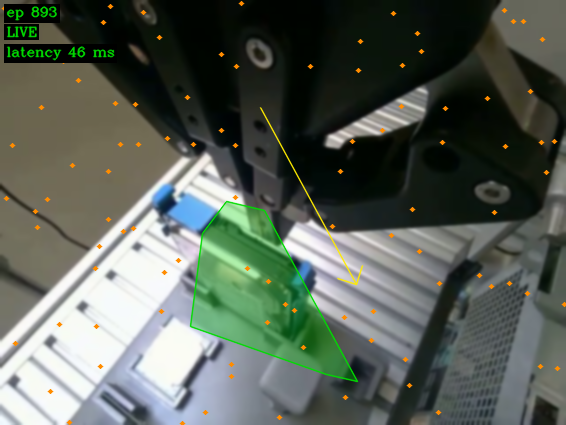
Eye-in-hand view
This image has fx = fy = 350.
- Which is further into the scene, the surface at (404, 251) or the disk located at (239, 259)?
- The surface at (404, 251)
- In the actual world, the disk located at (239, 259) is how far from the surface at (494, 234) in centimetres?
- 21.4 cm
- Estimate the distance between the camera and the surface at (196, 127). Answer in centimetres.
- 9.4 cm
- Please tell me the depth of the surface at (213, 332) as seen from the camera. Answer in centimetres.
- 33.4 cm
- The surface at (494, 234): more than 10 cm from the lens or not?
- Yes
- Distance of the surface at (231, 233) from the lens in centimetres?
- 22.5 cm
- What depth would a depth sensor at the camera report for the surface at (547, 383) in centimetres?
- 16.3 cm
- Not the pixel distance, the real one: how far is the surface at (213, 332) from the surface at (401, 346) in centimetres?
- 18.0 cm
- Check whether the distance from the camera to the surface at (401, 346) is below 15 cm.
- No
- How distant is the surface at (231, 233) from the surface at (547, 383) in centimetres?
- 18.3 cm
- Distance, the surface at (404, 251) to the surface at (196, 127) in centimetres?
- 33.9 cm
